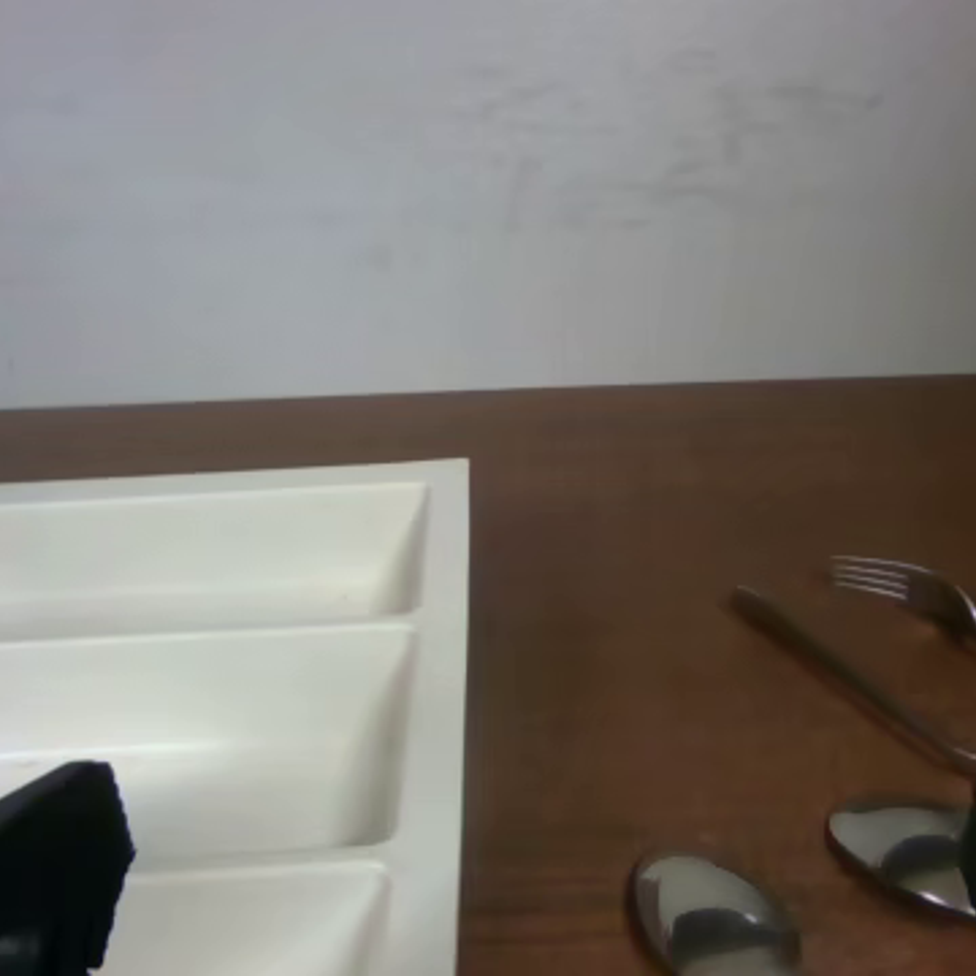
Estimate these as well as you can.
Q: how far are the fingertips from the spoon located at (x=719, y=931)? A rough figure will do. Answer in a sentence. The gap from the gripper tips to the spoon located at (x=719, y=931) is around 0.20 metres.
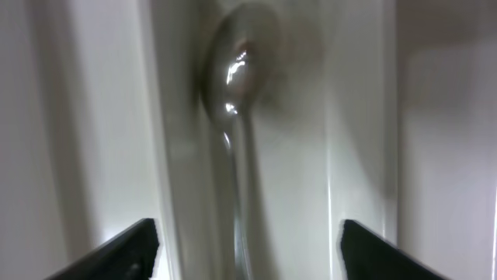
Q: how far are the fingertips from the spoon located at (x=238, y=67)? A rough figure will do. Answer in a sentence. The gap from the gripper tips to the spoon located at (x=238, y=67) is around 0.10 metres.
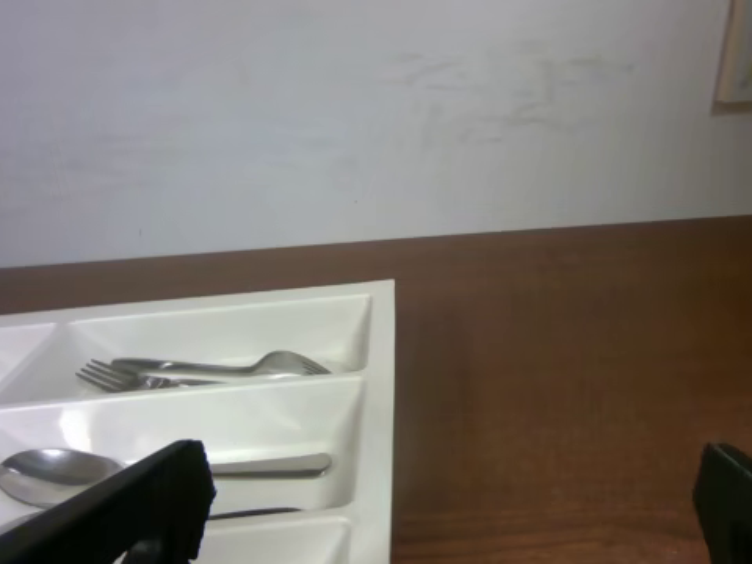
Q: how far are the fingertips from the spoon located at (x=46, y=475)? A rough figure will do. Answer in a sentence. The gap from the gripper tips to the spoon located at (x=46, y=475) is around 0.33 metres.
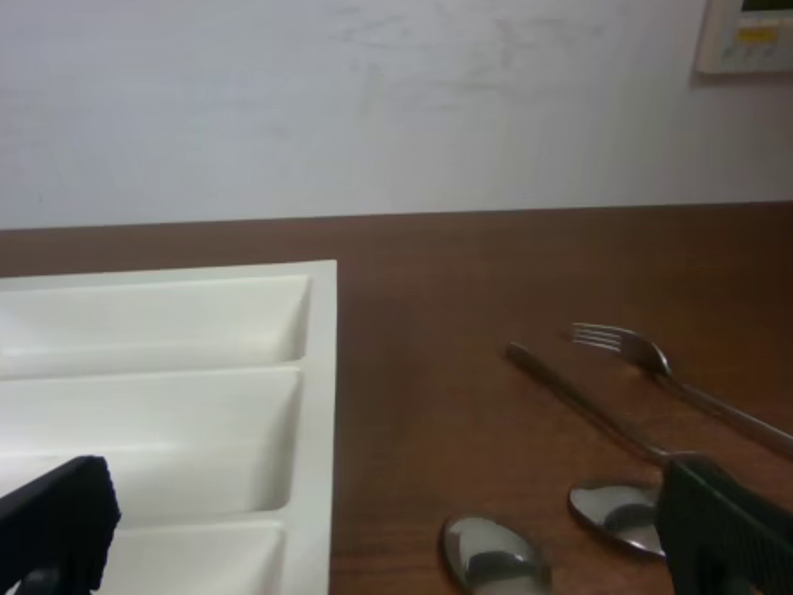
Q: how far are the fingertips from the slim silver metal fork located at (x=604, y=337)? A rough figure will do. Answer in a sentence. The gap from the gripper tips to the slim silver metal fork located at (x=604, y=337) is around 0.36 metres.
